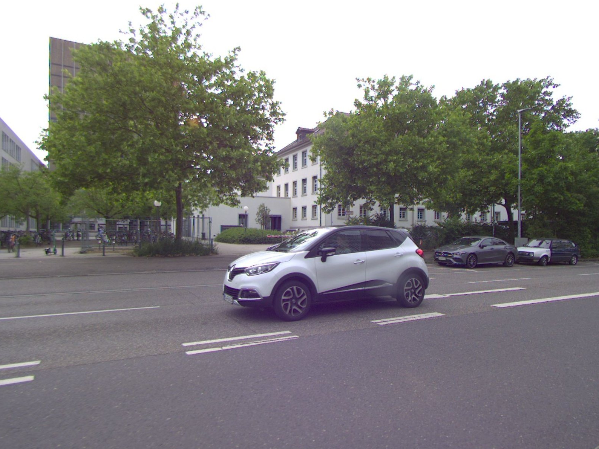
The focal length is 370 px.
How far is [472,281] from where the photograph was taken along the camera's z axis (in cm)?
1095

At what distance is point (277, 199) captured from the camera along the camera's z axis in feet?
156

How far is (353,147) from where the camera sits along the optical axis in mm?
25261

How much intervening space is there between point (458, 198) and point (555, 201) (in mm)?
7520

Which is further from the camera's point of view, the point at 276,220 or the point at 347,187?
the point at 276,220

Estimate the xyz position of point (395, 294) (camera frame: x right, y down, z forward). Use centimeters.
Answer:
(218, 153, 844)

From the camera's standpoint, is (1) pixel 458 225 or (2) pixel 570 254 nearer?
(2) pixel 570 254

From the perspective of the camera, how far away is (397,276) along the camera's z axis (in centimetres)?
715

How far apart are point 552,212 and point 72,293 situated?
25.3m

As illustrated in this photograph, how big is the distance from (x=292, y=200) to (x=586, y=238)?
1185 inches

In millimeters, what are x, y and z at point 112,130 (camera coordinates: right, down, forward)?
(-9320, -4512, 18335)

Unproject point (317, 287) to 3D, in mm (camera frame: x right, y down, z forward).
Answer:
(314, 1035, 6317)

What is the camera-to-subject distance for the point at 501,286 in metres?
9.87

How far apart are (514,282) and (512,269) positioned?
5638 millimetres

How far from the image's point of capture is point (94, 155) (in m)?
15.6

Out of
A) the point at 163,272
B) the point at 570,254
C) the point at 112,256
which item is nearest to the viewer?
the point at 163,272

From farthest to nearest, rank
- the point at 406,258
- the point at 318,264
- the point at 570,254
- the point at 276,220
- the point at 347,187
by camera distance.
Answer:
the point at 276,220 > the point at 347,187 > the point at 570,254 > the point at 406,258 > the point at 318,264

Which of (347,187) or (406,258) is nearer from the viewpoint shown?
(406,258)

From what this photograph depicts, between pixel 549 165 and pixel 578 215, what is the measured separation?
3.64m

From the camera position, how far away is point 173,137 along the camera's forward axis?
1679cm

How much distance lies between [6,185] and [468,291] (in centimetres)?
3011

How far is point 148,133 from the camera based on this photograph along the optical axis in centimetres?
1488

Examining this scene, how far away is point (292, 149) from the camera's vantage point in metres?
47.2
